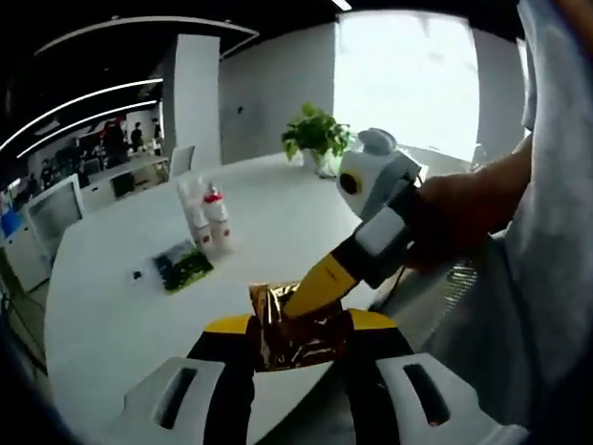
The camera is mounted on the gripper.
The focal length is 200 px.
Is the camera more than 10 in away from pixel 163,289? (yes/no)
yes

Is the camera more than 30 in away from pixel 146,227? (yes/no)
no

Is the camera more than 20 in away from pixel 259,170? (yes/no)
yes

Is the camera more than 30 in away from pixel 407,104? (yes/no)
yes

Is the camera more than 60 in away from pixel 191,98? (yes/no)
yes

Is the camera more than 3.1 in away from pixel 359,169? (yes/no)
yes

